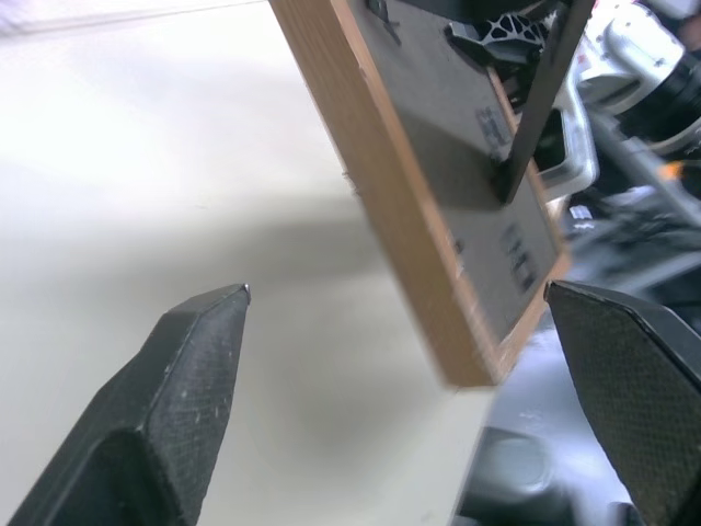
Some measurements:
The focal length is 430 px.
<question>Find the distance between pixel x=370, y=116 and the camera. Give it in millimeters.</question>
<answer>about 129 millimeters</answer>
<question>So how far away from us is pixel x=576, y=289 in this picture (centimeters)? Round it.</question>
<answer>about 9 centimeters</answer>
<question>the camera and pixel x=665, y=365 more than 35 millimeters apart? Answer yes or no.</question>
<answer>yes</answer>
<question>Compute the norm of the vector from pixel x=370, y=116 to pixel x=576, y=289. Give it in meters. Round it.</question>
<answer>about 0.08 meters</answer>
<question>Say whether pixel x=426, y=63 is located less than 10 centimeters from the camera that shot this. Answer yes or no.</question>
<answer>no</answer>
